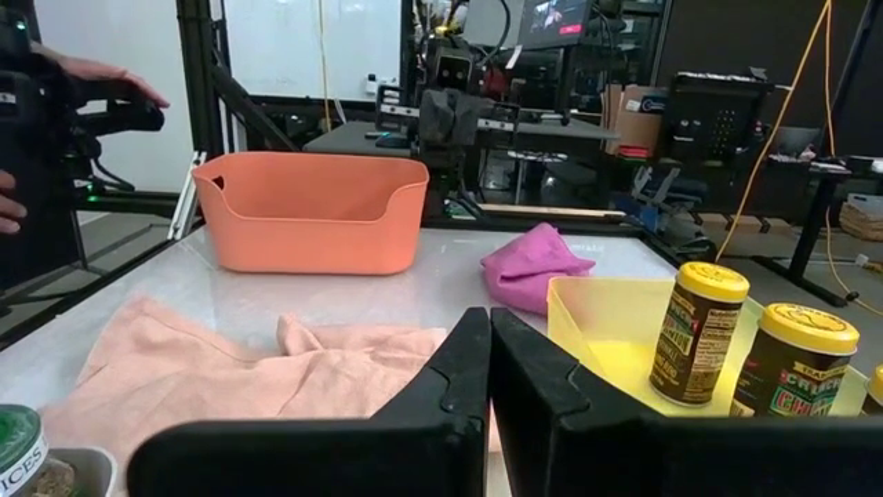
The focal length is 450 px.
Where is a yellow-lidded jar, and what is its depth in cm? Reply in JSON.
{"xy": [709, 294], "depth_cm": 32.7}
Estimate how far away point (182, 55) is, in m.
0.657
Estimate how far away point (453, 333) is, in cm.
9.0
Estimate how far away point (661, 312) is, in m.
0.438
